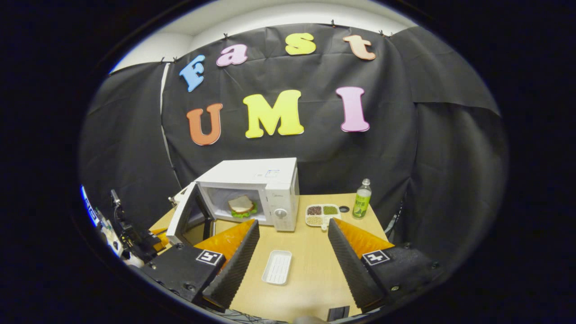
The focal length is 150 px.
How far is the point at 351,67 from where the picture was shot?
0.622 m

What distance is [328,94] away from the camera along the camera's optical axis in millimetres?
725

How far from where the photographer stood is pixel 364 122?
0.718m

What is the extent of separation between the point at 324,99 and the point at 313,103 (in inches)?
2.74

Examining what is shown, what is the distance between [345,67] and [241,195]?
3.405ft

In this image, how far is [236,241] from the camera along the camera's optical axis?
9.6 centimetres

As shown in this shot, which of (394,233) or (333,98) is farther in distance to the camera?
(394,233)

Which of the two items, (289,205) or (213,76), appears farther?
(213,76)

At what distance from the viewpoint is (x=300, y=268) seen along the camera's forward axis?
0.356 meters

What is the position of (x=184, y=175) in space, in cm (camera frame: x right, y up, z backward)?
(-95.0, -10.1, -104.1)

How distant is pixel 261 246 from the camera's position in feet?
1.532

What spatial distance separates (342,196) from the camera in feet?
2.473

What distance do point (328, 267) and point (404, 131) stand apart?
0.916 m

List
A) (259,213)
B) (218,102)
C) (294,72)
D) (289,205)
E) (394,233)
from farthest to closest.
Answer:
(394,233)
(218,102)
(294,72)
(259,213)
(289,205)

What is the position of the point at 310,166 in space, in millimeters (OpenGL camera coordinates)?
(126, -9, -883)

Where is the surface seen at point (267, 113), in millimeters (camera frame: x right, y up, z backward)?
(-135, 357, -825)

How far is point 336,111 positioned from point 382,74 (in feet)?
1.520

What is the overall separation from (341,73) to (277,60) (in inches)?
16.01

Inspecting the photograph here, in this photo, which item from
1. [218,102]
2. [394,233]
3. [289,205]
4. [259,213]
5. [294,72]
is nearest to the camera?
[289,205]

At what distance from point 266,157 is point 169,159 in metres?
0.942

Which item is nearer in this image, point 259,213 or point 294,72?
point 259,213

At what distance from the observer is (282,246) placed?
0.462m

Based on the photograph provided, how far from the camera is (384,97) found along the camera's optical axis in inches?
25.07
